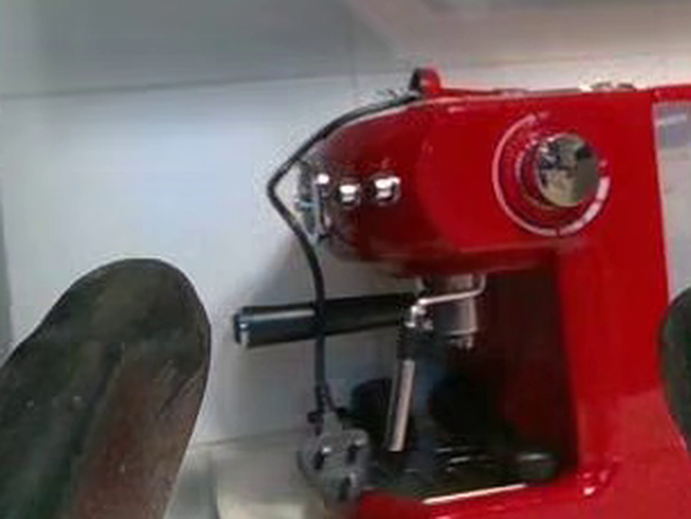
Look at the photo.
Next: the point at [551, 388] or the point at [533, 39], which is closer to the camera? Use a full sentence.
Of the point at [551, 388] and the point at [533, 39], the camera is closer to the point at [551, 388].
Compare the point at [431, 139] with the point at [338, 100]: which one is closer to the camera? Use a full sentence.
Of the point at [431, 139] and the point at [338, 100], the one in front from the camera's view is the point at [431, 139].
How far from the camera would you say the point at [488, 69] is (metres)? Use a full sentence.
The estimated depth of the point at [488, 69] from the camera is 0.815 metres.
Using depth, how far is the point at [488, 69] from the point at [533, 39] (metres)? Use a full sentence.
Between the point at [488, 69] and the point at [533, 39], the distance is 0.053 metres.
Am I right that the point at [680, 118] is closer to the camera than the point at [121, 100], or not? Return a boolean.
True
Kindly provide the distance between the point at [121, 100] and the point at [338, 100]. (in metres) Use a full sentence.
The point at [121, 100] and the point at [338, 100] sit about 0.183 metres from each other.
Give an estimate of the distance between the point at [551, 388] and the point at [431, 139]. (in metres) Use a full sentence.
As the crow flies, the point at [551, 388] to the point at [431, 139] is 0.183 metres.
